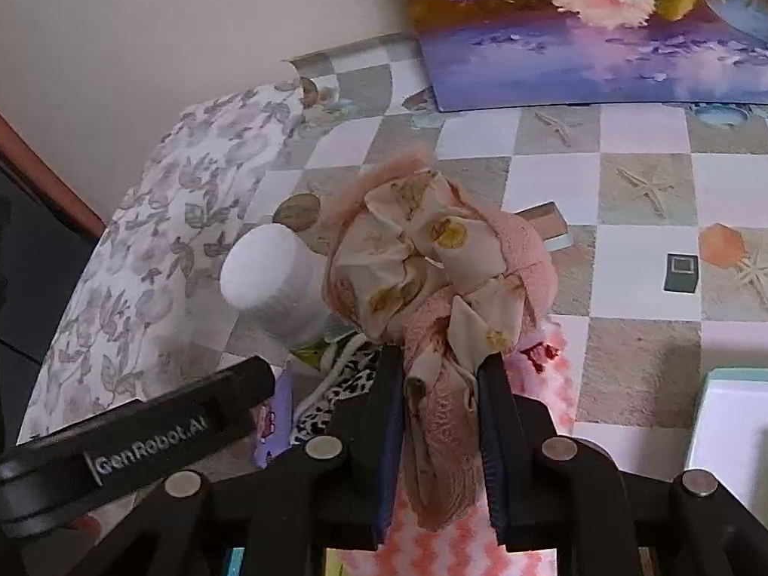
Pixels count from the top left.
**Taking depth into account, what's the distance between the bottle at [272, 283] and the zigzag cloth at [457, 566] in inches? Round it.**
about 6 inches

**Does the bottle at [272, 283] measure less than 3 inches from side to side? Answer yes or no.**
yes

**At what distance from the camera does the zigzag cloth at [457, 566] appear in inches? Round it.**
about 7 inches

